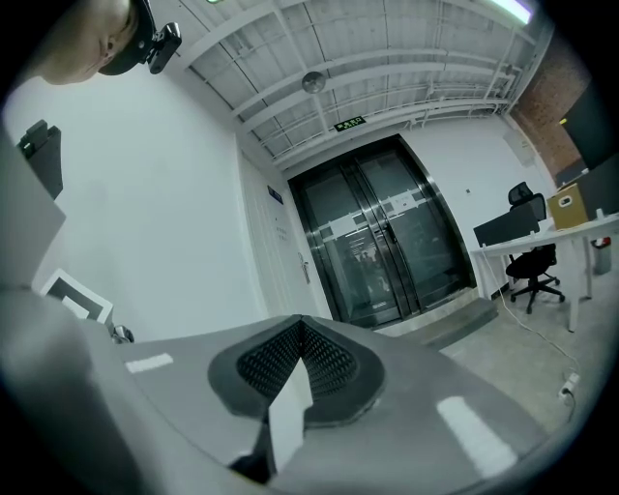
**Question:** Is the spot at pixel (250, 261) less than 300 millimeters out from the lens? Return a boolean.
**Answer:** False

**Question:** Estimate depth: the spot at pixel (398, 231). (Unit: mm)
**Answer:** About 1671 millimeters.

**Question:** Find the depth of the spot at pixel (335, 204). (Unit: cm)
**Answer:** About 200.4 centimeters.

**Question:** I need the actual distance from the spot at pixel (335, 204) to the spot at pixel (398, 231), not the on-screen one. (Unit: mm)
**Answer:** About 930 millimeters.

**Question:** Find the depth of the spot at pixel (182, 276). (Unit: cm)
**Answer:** About 37.7 centimeters.

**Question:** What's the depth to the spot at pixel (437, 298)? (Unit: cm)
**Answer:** About 139.9 centimeters.

